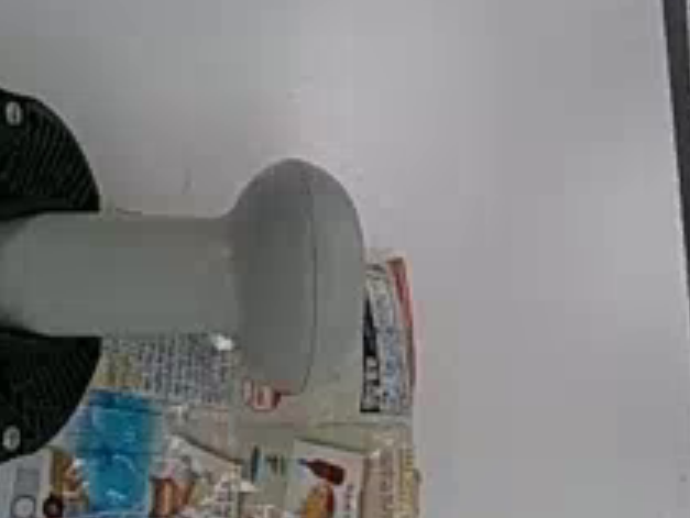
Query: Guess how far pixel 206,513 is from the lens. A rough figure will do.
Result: 9 in
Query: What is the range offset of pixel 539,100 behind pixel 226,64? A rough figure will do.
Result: 6 in
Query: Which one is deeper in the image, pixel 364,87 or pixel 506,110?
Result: Pixel 506,110
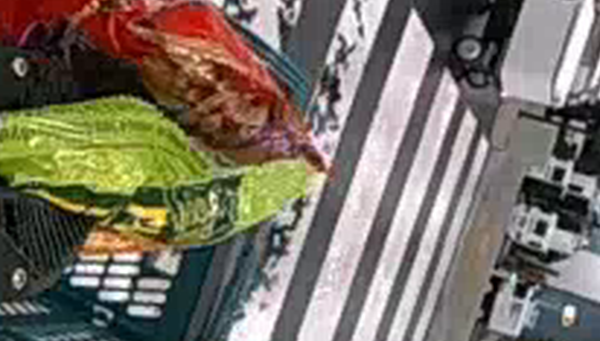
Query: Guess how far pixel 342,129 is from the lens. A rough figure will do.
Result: 112 in
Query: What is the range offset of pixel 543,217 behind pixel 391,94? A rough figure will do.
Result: 203 in
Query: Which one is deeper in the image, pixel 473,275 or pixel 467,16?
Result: Pixel 473,275
